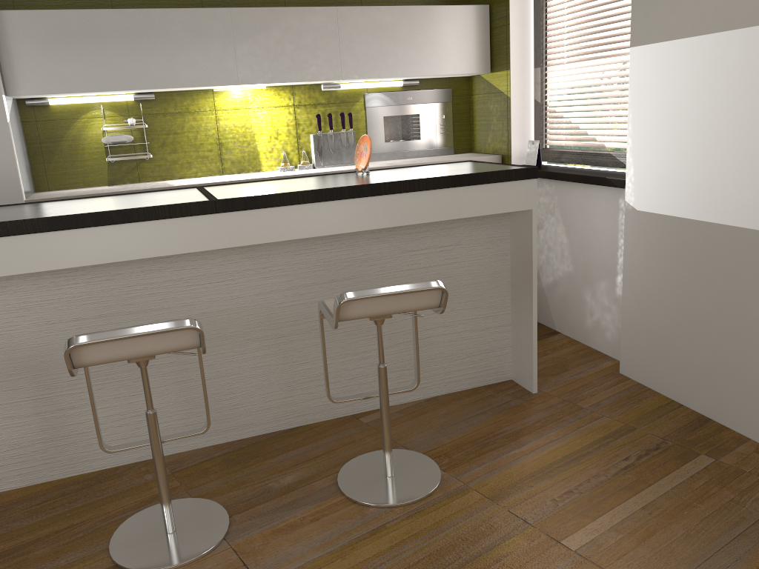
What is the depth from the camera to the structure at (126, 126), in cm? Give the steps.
Edges: (140, 102), (140, 159)
Real span across the line of sight ≈ 34.9 cm
Span in the image = 159 − 102 = 57 px
Focal length ≈ 660 px
Distance = focal length × real span / span in the image = 660 × 34.9 / 57 = 404.1 cm
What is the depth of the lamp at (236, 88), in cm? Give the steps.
Edges: (213, 89), (267, 87)
Real span across the line of sight ≈ 35.0 cm
Span in the image = √((267 − 213)² + (89 − 87)²) = 54 px
Distance = focal length × real span / span in the image = 660 × 35.0 / 54 = 427.8 cm
